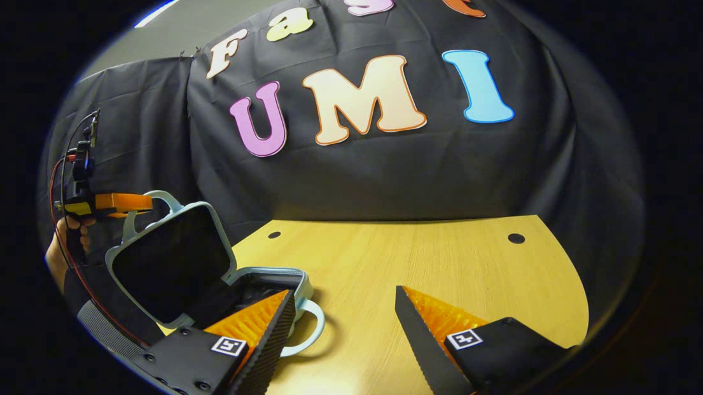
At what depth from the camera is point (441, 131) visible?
53.1 cm

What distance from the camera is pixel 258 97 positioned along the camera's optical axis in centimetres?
62.7

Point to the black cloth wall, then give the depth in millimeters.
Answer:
[380,174], 630 millimeters

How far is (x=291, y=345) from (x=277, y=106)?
0.779m

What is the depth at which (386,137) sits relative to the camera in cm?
58.1

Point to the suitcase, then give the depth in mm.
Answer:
(265, 282), 409 mm

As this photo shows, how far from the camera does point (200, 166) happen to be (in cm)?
81.9

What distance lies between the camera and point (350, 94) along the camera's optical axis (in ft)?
1.833

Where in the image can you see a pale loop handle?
(310, 333)

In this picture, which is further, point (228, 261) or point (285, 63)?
point (285, 63)

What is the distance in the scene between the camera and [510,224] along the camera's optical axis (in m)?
0.514

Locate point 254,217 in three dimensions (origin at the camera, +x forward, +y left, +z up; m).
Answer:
(0.852, 0.443, -0.099)

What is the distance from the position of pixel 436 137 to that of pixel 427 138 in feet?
0.092

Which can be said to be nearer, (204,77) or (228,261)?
(228,261)

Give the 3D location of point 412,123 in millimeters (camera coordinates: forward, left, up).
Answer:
(545, -180, 246)

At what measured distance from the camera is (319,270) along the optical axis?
49.5cm

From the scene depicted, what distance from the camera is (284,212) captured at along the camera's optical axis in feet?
2.613

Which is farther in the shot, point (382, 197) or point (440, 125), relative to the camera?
point (382, 197)

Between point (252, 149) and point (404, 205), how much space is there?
0.610m

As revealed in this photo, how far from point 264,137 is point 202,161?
442 millimetres
